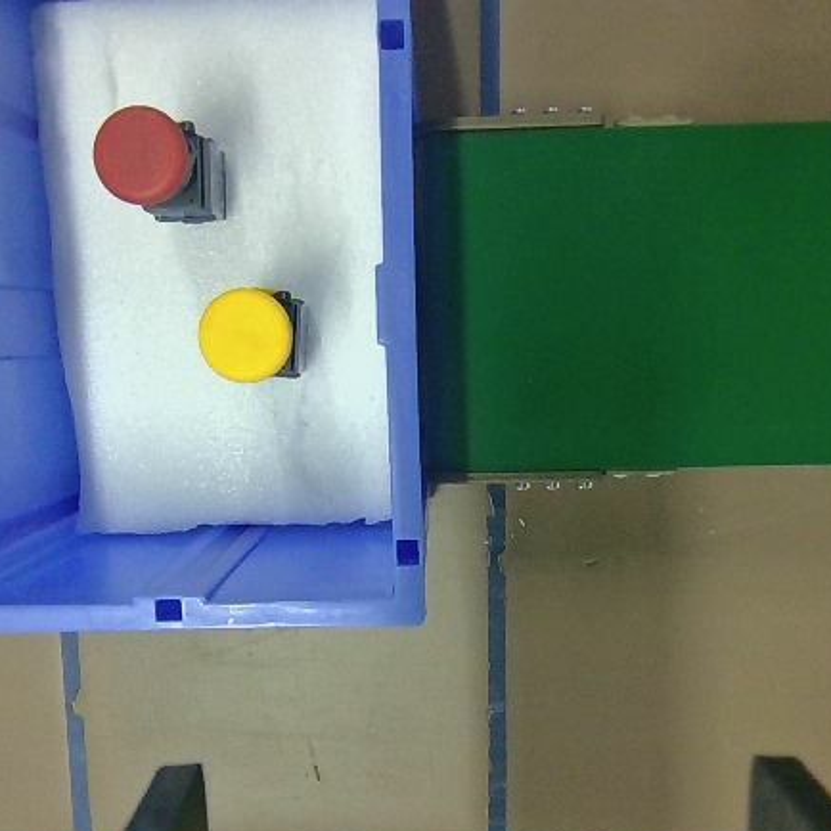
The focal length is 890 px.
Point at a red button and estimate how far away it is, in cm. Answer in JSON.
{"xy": [142, 154], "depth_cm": 35.3}
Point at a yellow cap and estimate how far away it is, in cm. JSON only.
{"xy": [246, 324], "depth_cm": 36.2}
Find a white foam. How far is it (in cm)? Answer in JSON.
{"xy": [186, 449], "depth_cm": 44.7}
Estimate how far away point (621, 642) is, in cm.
48.5
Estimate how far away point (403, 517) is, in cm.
34.2
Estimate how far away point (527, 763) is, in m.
0.497
